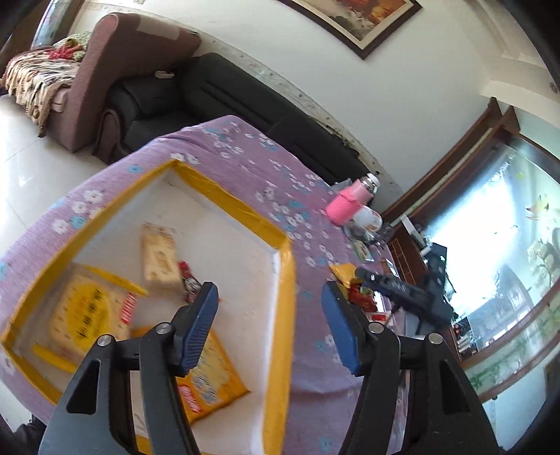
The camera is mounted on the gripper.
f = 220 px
What's the z-distance of the cream pack from the camera? Don't guess: give n/a if it isn't shown.
193mm

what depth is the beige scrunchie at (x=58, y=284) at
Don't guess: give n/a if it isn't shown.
n/a

Distance of the dark sofa at (x=209, y=94) from the lens? Don't guess: give n/a if it isn't shown.
1265mm

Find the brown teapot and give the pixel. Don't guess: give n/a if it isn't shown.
n/a

how far is pixel (x=269, y=56) from pixel (x=354, y=55) in real life
682mm

Can the camera see the orange-yellow bag right now?
Yep

Estimate depth: the box at (x=287, y=280). Don't guess: give n/a if it isn't shown.
285mm

If I'm looking through this camera, how far away is pixel (x=127, y=296)?
146mm

